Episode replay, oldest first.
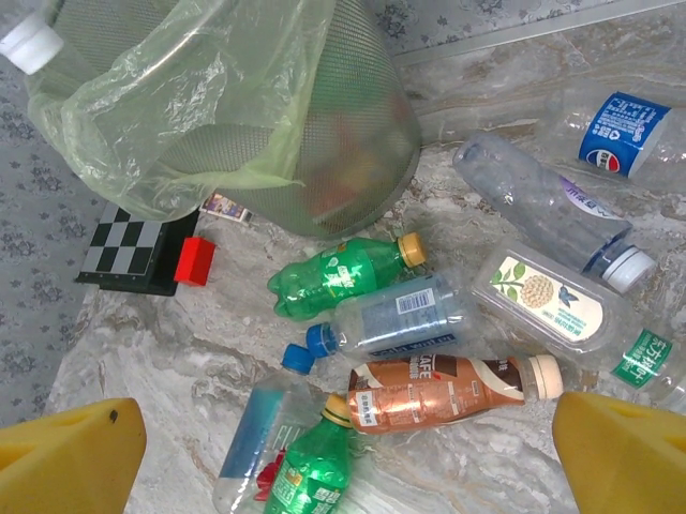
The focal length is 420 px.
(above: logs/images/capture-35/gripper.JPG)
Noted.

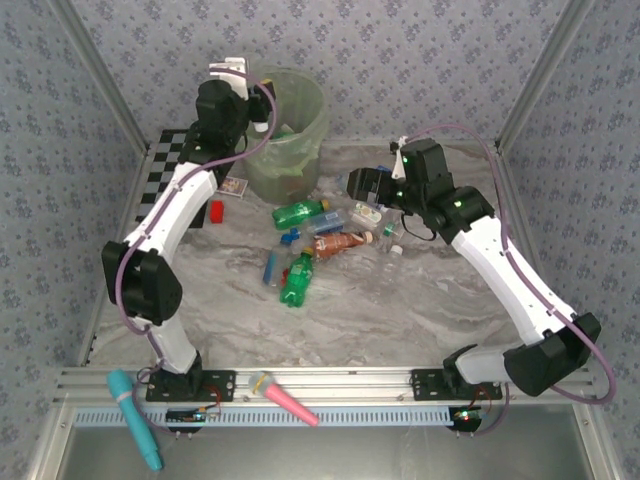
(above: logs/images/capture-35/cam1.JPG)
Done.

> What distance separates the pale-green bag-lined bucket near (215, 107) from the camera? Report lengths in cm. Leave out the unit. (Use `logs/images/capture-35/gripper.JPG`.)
24.2
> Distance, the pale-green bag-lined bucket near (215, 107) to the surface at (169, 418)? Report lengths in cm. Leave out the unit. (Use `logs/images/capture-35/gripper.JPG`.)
41.2
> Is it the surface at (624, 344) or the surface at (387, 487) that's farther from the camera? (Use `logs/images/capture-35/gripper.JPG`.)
surface at (387, 487)
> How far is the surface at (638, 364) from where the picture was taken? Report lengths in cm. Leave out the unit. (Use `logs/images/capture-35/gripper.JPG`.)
27.6
